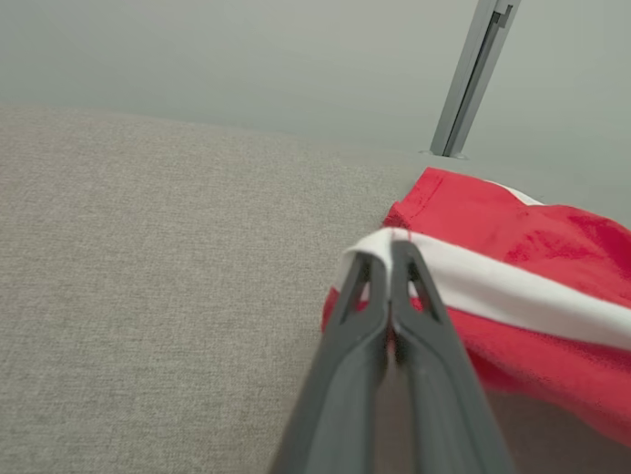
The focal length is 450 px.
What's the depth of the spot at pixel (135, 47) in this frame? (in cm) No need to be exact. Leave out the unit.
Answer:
67
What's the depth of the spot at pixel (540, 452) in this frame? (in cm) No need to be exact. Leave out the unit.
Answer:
21
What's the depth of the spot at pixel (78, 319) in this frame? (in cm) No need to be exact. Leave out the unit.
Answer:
24
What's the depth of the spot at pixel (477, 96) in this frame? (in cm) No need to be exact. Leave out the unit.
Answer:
73
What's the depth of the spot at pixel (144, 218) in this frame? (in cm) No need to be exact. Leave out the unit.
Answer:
31
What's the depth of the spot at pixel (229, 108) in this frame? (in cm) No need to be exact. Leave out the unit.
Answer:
73
